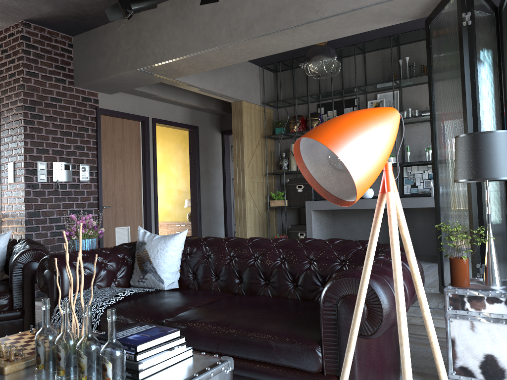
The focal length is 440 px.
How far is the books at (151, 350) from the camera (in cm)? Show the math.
Edges: (126, 357), (184, 342)
Actual size ≈ 25.3 cm
Apparent size = sqrt((184 - 126)^2 + (357 - 342)^2) = 60 px
Distance = focal length * actual size / apparent size = 440 * 25.3 / 60 = 185.5 cm
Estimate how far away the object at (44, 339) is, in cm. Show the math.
Edges: (47, 298), (43, 378)
Actual size ≈ 32.2 cm
Apparent size = sqrt((47 - 43)^2 + (378 - 298)^2) = 80 px
Distance = focal length * actual size / apparent size = 440 * 32.2 / 80 = 177.1 cm
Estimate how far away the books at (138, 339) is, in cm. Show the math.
Edges: (100, 340), (175, 328)
Actual size ≈ 31.5 cm
Apparent size = sqrt((175 - 100)^2 + (340 - 328)^2) = 76 px
Distance = focal length * actual size / apparent size = 440 * 31.5 / 76 = 182.4 cm
